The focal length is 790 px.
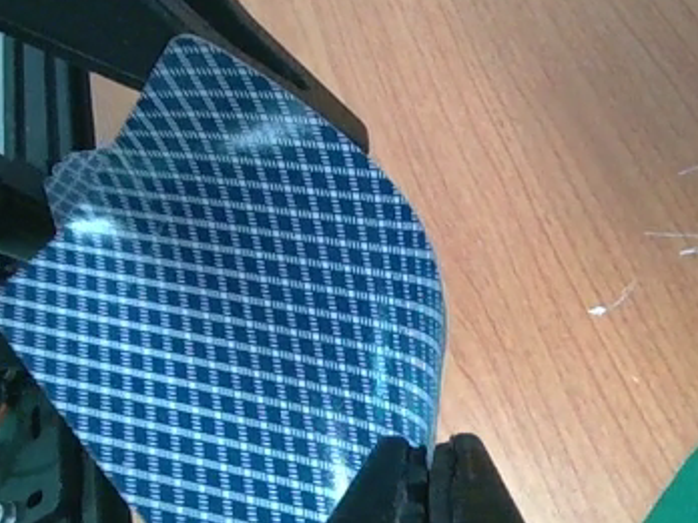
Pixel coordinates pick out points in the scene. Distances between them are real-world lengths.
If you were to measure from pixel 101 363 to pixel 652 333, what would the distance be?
0.569 feet

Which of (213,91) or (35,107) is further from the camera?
(35,107)

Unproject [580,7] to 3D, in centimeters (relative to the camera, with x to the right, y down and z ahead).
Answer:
(8.8, -9.7, 28.6)

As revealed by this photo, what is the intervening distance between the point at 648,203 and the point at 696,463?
0.271 ft

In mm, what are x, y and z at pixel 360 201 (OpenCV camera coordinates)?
(2, -10, 124)

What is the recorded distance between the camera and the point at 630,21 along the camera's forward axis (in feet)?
0.891

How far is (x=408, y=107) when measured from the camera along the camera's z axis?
0.322 metres

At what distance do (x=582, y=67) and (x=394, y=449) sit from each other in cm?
22.7

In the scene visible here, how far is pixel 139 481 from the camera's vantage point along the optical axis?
0.119m

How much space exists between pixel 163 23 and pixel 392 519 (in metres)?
0.077

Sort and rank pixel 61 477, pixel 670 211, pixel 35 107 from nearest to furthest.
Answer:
1. pixel 670 211
2. pixel 61 477
3. pixel 35 107

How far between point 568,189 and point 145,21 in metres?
0.188

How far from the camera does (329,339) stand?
0.121 metres

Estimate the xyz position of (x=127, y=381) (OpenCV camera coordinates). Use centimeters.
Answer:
(-3.3, 1.8, 12.3)

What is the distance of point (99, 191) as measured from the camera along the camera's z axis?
129mm

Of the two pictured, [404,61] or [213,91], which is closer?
[213,91]

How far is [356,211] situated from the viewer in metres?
0.124

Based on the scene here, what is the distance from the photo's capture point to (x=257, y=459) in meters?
0.118

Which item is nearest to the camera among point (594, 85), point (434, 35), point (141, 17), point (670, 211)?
point (141, 17)

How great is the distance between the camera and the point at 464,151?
29.9cm

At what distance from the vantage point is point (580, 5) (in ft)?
0.940

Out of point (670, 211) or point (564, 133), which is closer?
point (670, 211)
